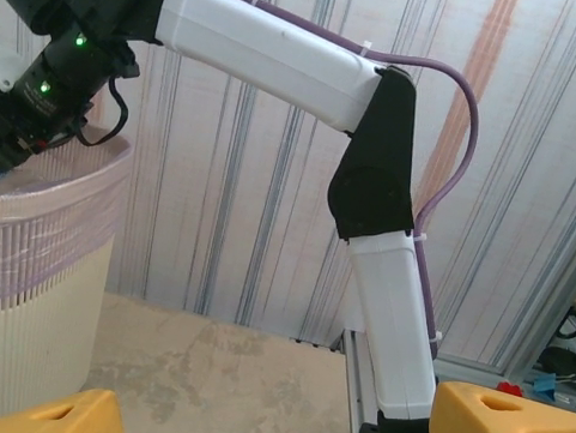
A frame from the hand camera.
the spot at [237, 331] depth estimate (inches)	28.7
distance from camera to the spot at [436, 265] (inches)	29.9
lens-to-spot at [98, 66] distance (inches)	15.2
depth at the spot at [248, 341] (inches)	28.1
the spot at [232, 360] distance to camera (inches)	26.3
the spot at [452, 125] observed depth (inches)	26.8
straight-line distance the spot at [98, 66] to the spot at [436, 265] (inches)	22.9
